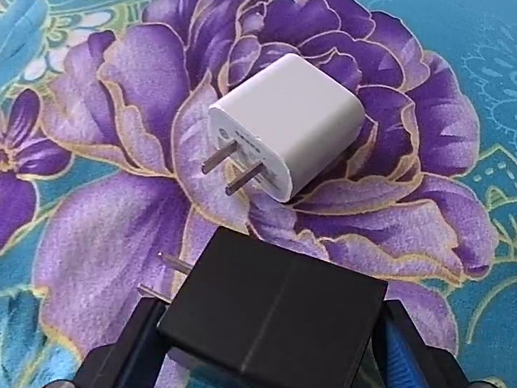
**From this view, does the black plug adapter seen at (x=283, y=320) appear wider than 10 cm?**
Nope

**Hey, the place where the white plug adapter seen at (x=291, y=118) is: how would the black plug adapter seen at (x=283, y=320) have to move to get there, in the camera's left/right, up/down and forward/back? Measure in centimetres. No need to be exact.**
right by 0, up by 6, forward by 4

